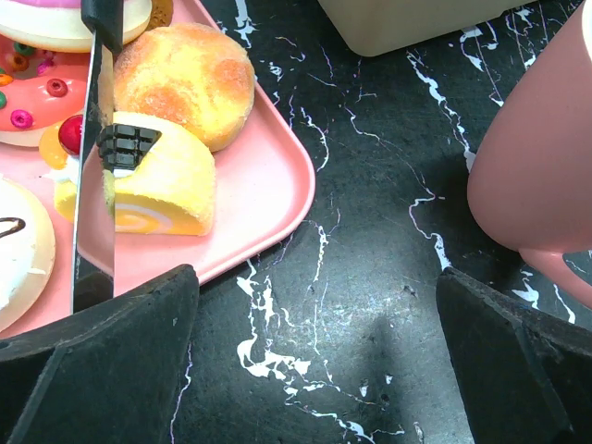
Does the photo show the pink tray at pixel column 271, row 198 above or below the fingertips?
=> above
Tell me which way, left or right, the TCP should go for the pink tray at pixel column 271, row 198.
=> left
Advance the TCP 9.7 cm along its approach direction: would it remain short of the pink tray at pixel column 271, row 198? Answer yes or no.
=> no
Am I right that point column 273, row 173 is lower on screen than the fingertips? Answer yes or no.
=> no
